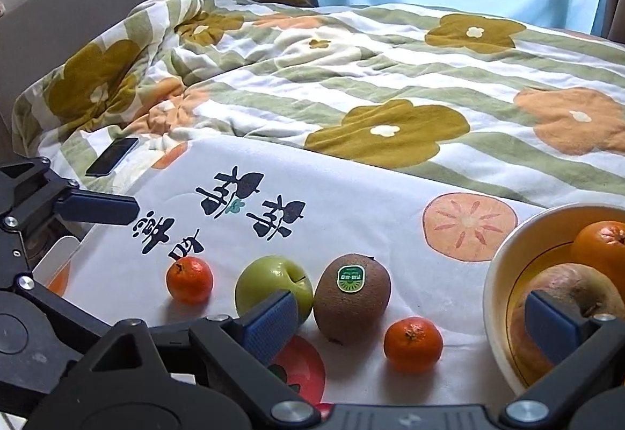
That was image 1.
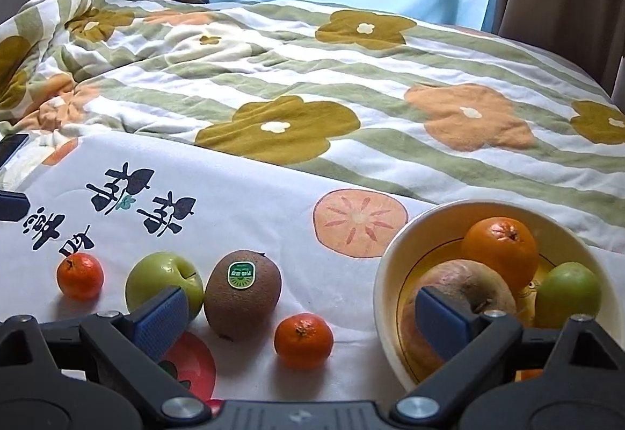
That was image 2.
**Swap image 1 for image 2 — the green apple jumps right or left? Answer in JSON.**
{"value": "left"}

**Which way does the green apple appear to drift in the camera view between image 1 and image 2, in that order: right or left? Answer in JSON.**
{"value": "left"}

